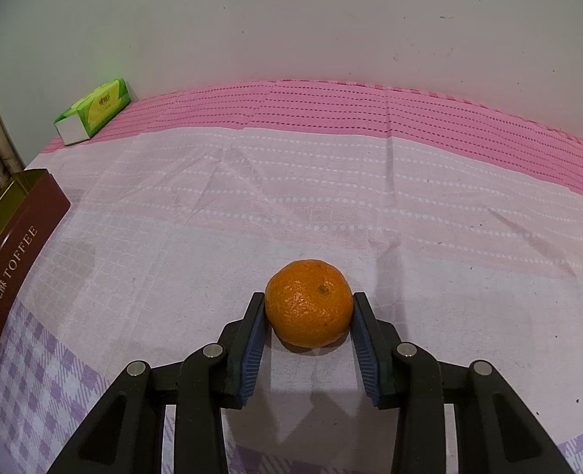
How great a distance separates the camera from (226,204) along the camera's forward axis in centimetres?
18.5

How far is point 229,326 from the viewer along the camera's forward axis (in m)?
0.10

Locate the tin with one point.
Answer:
[16, 260]

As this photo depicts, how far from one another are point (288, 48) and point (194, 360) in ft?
1.24

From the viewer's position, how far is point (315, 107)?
27.5cm

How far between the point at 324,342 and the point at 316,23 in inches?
14.31

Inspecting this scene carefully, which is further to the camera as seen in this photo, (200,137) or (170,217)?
(200,137)

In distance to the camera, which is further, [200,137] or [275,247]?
[200,137]

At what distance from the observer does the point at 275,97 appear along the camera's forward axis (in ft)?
0.98

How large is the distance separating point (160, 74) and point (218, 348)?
0.47 metres

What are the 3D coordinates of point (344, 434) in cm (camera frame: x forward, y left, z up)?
(8.9, -2.1, -8.5)

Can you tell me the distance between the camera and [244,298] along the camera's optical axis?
0.450 feet

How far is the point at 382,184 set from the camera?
185 mm

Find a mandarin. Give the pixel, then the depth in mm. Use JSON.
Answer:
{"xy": [309, 303], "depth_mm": 102}

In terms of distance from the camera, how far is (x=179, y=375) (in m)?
0.07

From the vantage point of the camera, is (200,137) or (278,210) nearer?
(278,210)

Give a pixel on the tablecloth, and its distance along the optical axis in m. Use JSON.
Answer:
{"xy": [353, 208], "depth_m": 0.172}

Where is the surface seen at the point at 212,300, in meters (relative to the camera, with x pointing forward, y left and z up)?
(0.138, 0.044, -0.035)

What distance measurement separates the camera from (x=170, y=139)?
0.26 m

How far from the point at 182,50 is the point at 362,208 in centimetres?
38.9
